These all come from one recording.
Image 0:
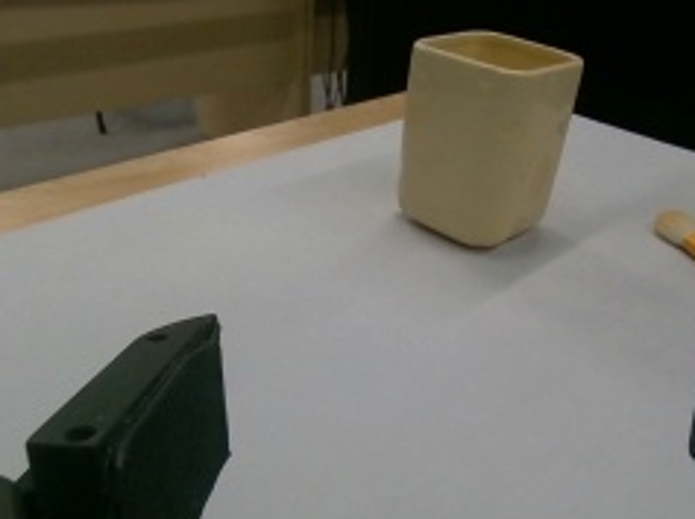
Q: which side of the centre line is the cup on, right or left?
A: Right
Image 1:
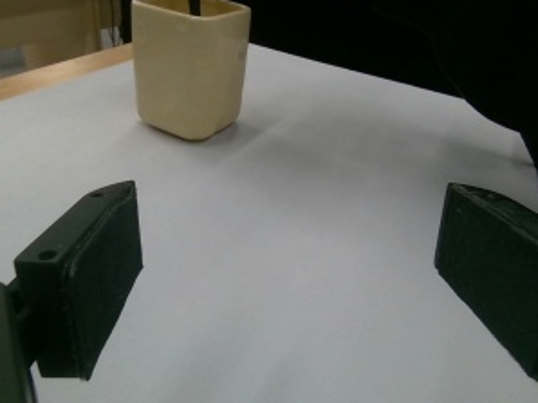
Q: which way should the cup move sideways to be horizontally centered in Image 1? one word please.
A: Right
